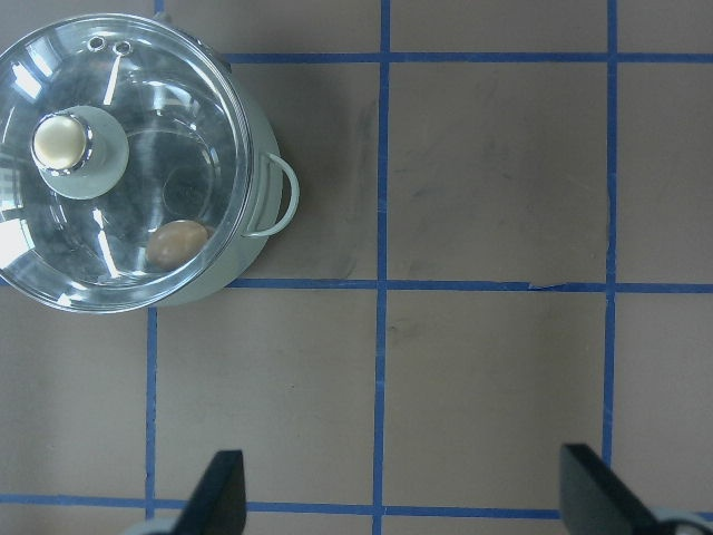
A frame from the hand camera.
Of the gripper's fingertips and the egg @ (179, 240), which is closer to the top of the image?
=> The egg @ (179, 240).
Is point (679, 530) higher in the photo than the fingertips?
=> No.
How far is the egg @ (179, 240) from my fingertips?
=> 14.3 inches.
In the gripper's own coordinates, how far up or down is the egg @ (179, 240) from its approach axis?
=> Up by 2.1 inches.
